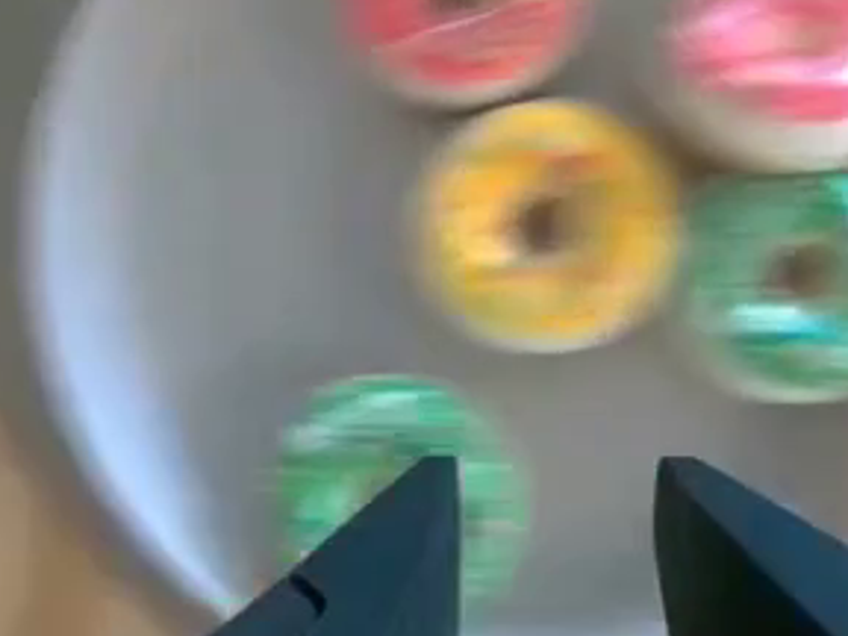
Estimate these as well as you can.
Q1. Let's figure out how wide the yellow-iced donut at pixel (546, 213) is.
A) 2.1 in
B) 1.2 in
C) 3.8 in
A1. A) 2.1 in

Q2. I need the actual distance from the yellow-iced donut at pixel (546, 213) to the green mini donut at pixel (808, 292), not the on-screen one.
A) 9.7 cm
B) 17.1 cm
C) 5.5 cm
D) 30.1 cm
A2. C) 5.5 cm

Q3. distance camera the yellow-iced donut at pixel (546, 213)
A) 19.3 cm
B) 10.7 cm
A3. A) 19.3 cm

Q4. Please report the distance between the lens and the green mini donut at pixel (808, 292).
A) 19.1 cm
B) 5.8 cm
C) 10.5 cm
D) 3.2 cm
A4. A) 19.1 cm

